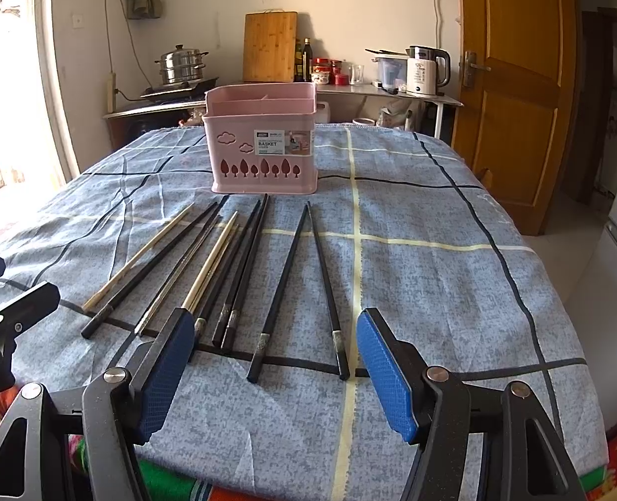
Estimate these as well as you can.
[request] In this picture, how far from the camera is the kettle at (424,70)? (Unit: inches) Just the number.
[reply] 43.1
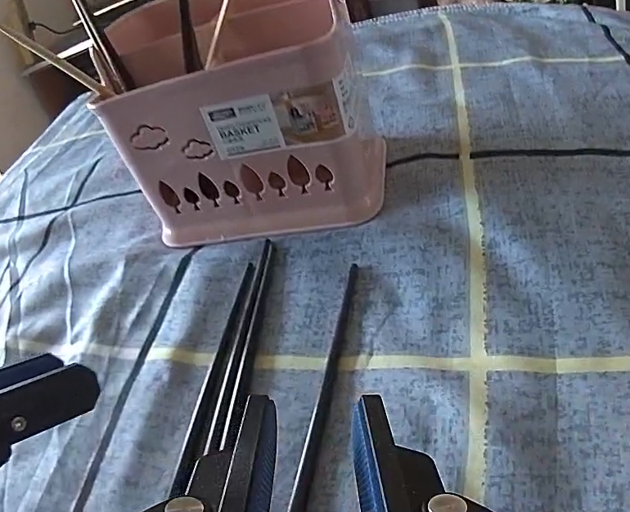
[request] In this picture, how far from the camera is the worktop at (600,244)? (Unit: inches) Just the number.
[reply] 8.6
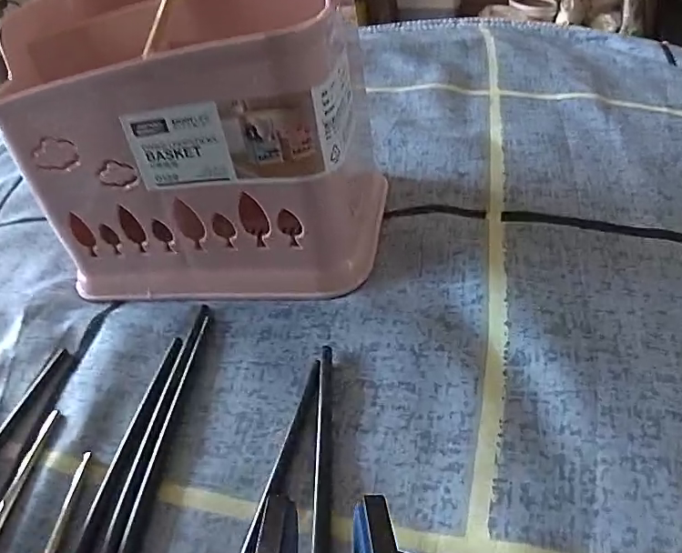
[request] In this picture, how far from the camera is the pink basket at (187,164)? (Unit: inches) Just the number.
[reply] 7.8
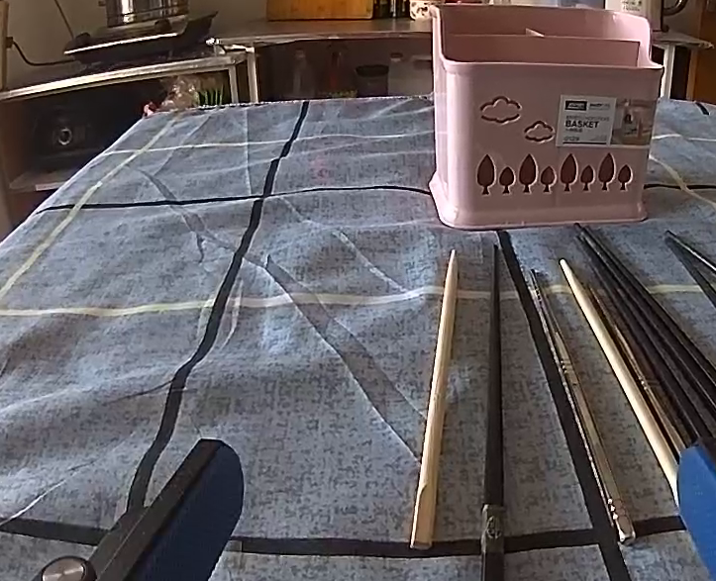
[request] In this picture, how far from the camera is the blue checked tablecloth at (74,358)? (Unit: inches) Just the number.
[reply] 11.3
